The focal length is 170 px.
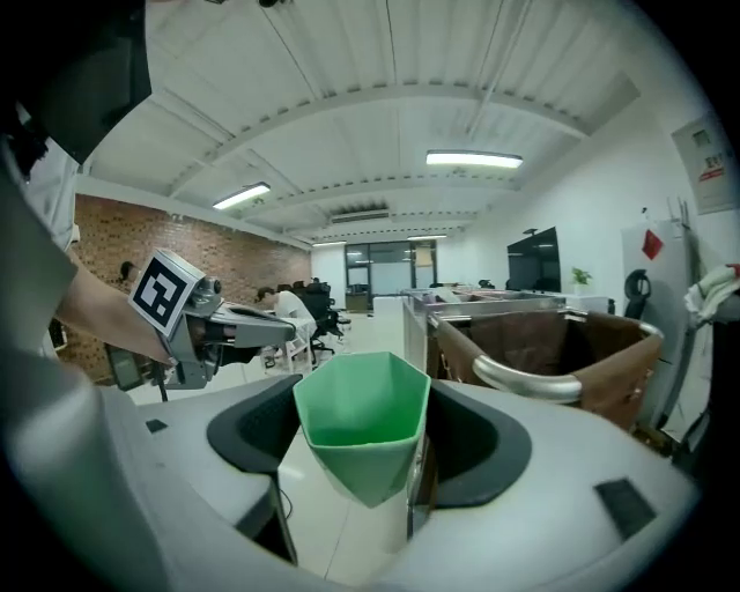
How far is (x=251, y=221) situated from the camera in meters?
3.60

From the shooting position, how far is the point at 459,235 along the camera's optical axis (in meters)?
4.83

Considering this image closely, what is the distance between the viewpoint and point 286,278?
200.96 inches

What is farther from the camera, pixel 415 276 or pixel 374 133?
pixel 415 276

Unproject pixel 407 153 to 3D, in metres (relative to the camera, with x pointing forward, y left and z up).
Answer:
(1.969, -0.582, 1.941)

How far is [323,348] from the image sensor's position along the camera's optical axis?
8.510 ft

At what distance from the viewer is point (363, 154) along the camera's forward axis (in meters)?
2.02

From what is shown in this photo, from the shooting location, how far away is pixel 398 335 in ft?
11.37

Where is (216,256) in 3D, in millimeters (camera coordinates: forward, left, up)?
(2797, 2928, 767)

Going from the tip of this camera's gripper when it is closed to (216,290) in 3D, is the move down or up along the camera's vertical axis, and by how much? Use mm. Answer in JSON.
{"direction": "up", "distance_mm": 58}

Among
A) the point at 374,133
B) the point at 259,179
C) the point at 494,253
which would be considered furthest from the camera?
the point at 494,253

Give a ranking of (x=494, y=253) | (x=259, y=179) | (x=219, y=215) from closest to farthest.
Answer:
(x=259, y=179) < (x=219, y=215) < (x=494, y=253)

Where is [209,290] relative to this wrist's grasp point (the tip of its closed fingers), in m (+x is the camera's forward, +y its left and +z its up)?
(0.066, 0.183, 0.058)

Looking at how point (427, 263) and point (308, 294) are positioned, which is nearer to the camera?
point (308, 294)

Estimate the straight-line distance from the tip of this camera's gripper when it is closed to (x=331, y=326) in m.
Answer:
2.55

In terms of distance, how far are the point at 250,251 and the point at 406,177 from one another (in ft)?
12.23

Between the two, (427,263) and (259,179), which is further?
(427,263)

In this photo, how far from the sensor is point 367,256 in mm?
5243

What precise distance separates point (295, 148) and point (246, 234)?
8.626ft

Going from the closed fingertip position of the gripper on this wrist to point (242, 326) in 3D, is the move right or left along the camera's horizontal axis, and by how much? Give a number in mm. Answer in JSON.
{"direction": "left", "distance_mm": 132}

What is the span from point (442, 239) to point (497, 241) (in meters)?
1.92

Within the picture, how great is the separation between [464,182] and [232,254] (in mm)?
4693

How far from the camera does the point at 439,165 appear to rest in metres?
2.19

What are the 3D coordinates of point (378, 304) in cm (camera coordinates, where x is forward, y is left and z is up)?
(549.0, -42.8, -31.2)

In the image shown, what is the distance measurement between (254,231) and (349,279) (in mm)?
2975

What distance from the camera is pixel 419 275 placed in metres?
5.12

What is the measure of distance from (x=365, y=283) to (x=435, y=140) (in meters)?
4.09
